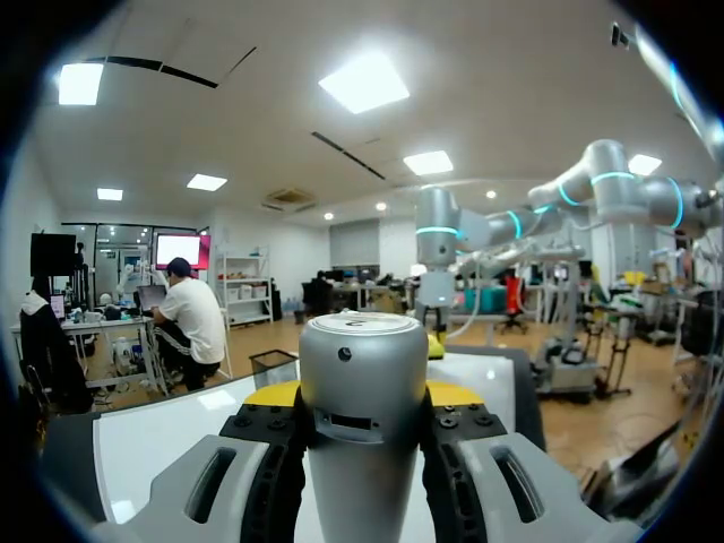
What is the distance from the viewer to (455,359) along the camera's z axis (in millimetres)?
665

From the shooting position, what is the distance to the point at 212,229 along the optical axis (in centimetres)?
426.4

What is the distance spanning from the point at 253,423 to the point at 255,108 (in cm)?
259.3

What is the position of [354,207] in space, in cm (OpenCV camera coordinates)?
(-29.5, -159.8, 512.2)

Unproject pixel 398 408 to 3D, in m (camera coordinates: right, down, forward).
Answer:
(0.010, 0.044, 0.073)

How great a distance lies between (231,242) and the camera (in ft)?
14.852

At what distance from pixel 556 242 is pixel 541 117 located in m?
1.409

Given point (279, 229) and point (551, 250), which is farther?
point (279, 229)

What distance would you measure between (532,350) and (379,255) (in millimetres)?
4075

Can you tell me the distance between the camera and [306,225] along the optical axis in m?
6.014

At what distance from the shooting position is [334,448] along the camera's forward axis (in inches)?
2.81

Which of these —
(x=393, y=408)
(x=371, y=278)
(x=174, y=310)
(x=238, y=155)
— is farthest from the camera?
(x=371, y=278)

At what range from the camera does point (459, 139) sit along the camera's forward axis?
241.1 centimetres

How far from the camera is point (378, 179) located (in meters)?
3.766

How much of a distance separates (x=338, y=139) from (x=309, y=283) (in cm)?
405.5

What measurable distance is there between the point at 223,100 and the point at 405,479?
2.616 meters

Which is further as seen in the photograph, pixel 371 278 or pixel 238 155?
pixel 371 278

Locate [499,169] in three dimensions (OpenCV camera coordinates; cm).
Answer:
(204.9, -173.1, 304.7)

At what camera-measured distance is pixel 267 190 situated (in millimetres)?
3891

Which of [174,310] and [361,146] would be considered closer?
[174,310]

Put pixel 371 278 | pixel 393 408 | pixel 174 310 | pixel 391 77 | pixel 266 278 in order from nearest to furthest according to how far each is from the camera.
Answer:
pixel 393 408 → pixel 174 310 → pixel 391 77 → pixel 266 278 → pixel 371 278

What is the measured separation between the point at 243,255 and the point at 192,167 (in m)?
2.497

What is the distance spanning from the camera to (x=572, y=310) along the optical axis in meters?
1.533
